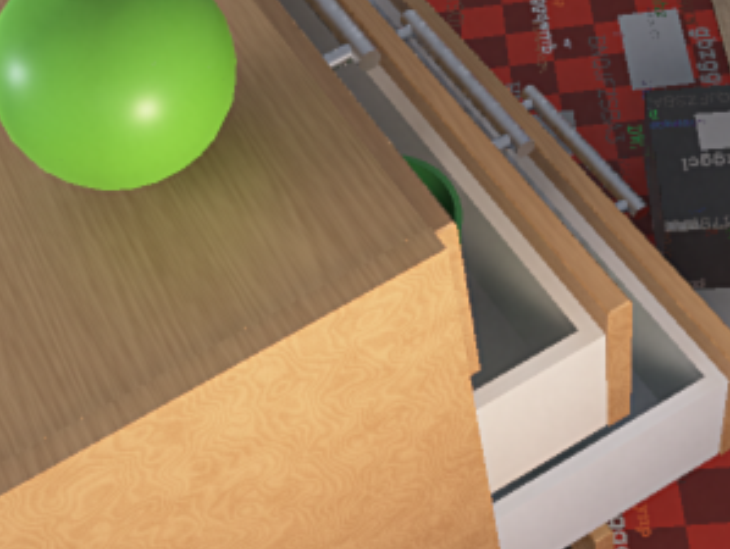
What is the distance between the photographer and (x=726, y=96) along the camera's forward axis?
913 mm

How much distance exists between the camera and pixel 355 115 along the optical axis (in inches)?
17.96

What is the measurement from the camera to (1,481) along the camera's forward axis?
0.379 m

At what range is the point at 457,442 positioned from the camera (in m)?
0.502

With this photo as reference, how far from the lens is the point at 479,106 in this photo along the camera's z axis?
0.660 meters

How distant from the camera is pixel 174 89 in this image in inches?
15.24

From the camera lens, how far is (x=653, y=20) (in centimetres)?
106.7

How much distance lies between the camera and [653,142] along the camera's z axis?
35.43 inches

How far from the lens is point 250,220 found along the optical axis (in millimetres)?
421
